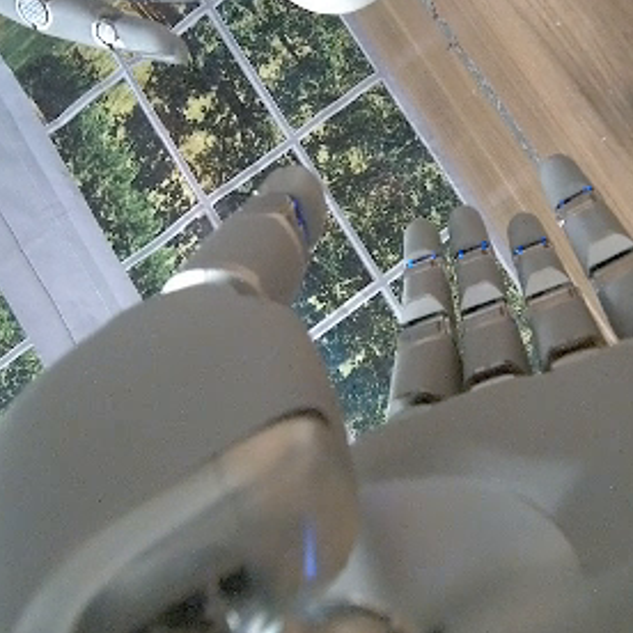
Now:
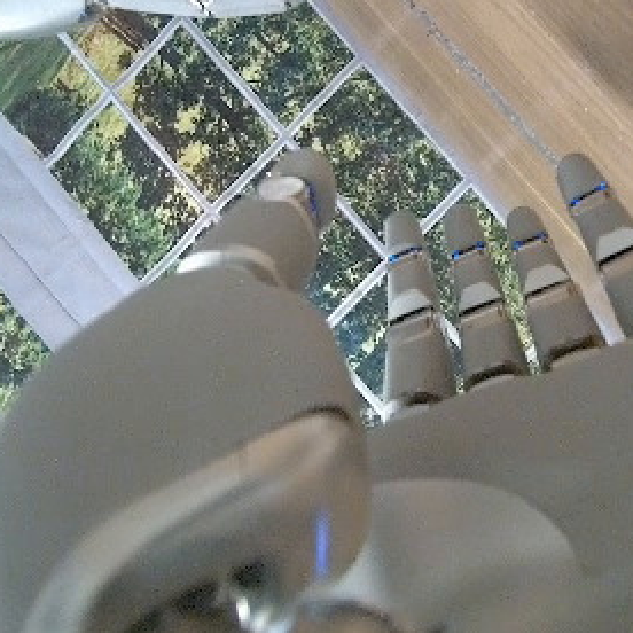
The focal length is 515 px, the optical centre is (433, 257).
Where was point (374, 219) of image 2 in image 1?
[371, 235]
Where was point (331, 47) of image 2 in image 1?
[352, 58]
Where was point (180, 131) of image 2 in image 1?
[187, 118]
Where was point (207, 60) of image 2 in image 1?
[226, 53]
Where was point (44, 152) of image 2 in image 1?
[48, 117]
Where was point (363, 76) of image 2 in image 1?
[380, 92]
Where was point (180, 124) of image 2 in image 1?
[188, 111]
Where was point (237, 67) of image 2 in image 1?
[255, 64]
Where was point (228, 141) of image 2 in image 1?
[234, 135]
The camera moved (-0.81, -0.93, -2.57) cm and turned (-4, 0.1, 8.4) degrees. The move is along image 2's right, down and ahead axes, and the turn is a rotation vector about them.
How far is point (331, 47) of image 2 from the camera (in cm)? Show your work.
In image 1: (352, 58)
Lens distortion: small, but non-square pixels can throw off triangulation
Estimated depth ≈ 65.1 cm
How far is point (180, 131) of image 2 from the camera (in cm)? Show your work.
In image 1: (187, 118)
Lens distortion: small, but non-square pixels can throw off triangulation
Estimated depth ≈ 66.5 cm
